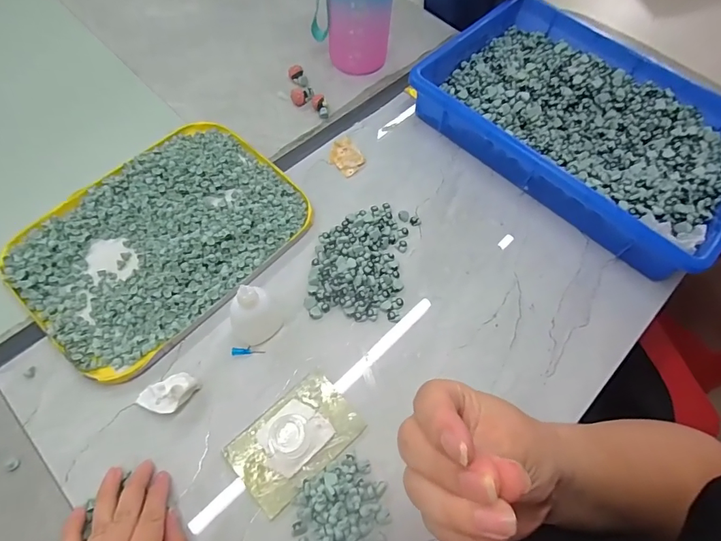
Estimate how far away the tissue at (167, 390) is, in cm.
37.1
